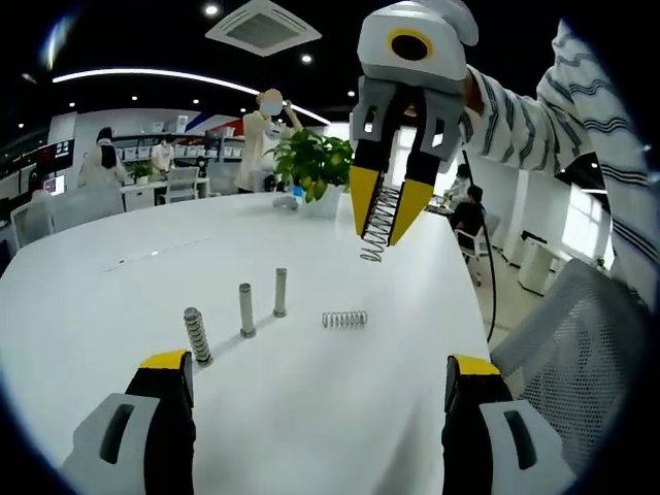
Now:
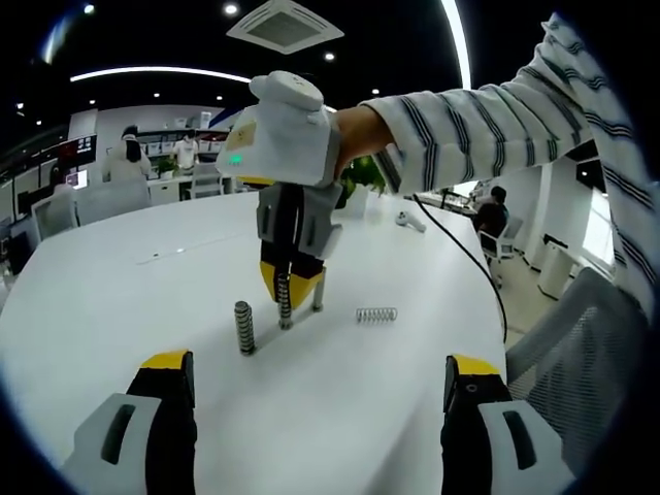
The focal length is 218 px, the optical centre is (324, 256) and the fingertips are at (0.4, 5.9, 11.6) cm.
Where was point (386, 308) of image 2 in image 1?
[355, 312]
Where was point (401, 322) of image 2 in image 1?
[374, 325]
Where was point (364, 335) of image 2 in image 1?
[334, 340]
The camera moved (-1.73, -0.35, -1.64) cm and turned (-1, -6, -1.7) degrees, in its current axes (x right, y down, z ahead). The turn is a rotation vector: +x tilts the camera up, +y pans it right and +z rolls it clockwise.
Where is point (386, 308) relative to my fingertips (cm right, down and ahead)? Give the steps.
In image 1: (355, 312)
Lens distortion: small
Corrected for the turn = (355, 312) rotated by (1, 6, 1.7) degrees = (377, 310)
Disparity in x = 377 - 386 = -9 px, too small to triangulate
Estimated depth ≈ 27.5 cm
Right of the camera ≈ 8.2 cm
Down from the camera ≈ 7.0 cm
From the fingertips = (right, down, depth) - fingertips = (8.2, 7.0, 27.5) - (0.4, 5.9, 11.6) = (7.8, 1.1, 15.9) cm
Would the fingertips close on that exact spot? no
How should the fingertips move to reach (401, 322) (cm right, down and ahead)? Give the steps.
In image 1: (374, 325)
Lens distortion: small
Corrected for the turn = (374, 325) rotated by (1, 6, 1.7) degrees = (396, 325)
Disparity in x = 396 - 401 = -5 px, too small to triangulate
Estimated depth ≈ 26.4 cm
Right of the camera ≈ 10.2 cm
Down from the camera ≈ 8.6 cm
From the fingertips = (right, down, depth) - fingertips = (10.2, 8.6, 26.4) - (0.4, 5.9, 11.6) = (9.8, 2.7, 14.8) cm
Would the fingertips close on that exact spot? no
